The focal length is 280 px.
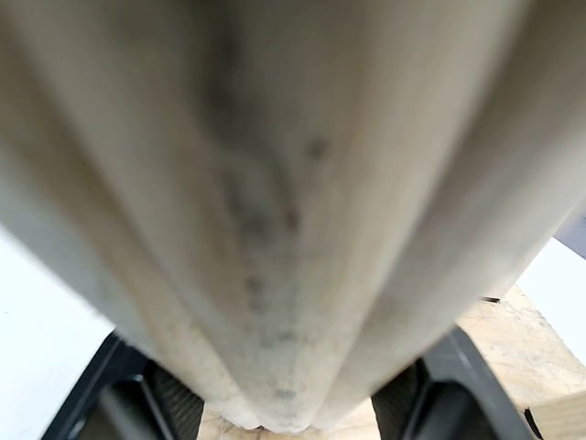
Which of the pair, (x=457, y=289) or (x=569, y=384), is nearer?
(x=457, y=289)

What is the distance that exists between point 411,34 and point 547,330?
228mm

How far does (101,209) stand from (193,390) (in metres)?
0.050

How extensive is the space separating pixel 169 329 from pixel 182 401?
0.91 inches

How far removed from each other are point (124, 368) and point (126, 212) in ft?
0.114

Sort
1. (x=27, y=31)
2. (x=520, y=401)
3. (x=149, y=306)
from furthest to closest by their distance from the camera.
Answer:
(x=520, y=401)
(x=149, y=306)
(x=27, y=31)

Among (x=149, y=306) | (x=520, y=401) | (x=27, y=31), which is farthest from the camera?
(x=520, y=401)

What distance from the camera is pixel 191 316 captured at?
53 millimetres

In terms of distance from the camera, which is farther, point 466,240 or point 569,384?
point 569,384

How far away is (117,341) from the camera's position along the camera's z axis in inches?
2.36

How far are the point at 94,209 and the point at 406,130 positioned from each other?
0.142 feet

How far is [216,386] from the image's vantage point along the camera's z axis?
6.5 centimetres

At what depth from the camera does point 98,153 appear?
36 millimetres

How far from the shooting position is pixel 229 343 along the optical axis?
5.6 cm

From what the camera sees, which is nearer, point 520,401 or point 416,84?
point 416,84

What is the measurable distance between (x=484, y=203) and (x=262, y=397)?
6.1cm

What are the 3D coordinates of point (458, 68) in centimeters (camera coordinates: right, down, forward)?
(1.9, -1.9, 3.1)

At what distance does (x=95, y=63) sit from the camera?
31mm

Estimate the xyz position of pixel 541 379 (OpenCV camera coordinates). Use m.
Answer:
(0.137, 0.077, 0.149)

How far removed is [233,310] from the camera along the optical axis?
1.99 inches

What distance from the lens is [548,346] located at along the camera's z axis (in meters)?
0.167

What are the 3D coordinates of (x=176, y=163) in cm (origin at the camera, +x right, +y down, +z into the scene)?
(-1.5, -1.0, 3.6)

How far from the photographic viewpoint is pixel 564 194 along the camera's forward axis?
1.49 inches
